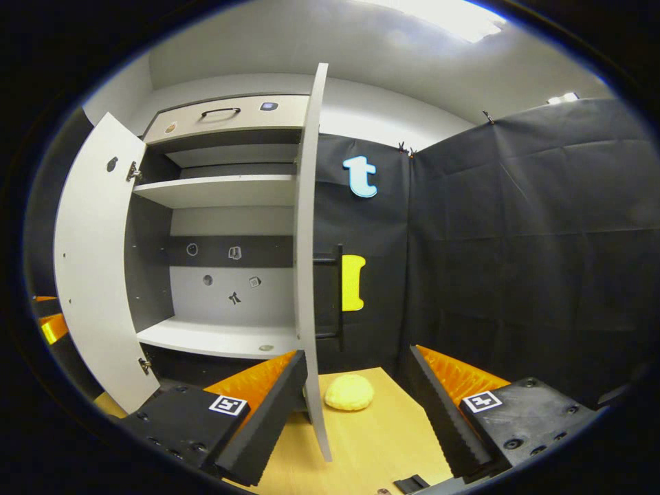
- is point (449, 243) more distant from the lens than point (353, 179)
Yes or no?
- No
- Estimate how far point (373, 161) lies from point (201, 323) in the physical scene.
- Looks like 123.6 centimeters.
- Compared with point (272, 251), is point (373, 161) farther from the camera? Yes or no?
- Yes
